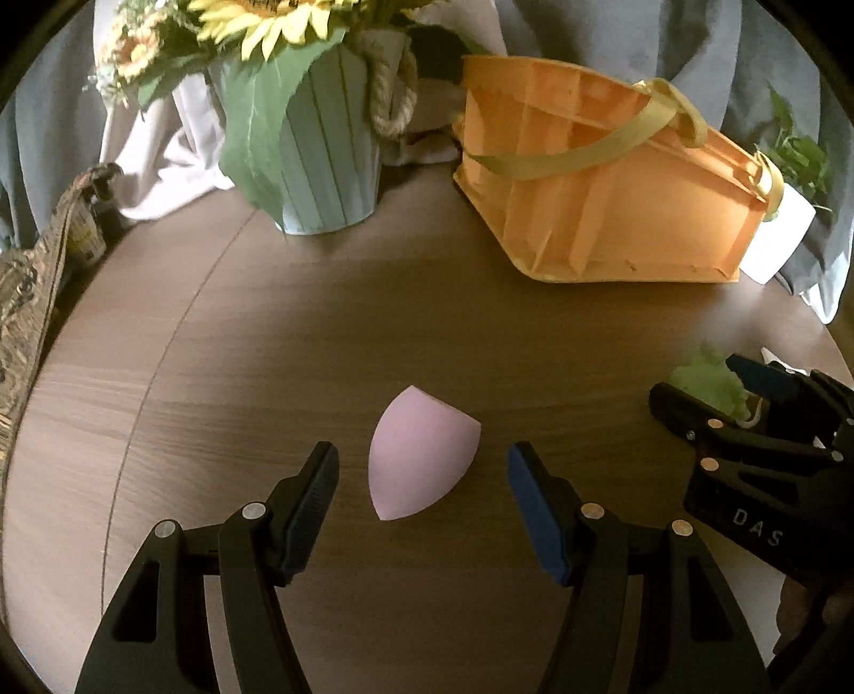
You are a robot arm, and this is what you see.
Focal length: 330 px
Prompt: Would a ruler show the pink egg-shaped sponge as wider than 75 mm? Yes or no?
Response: No.

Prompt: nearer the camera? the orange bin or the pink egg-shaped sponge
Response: pink egg-shaped sponge

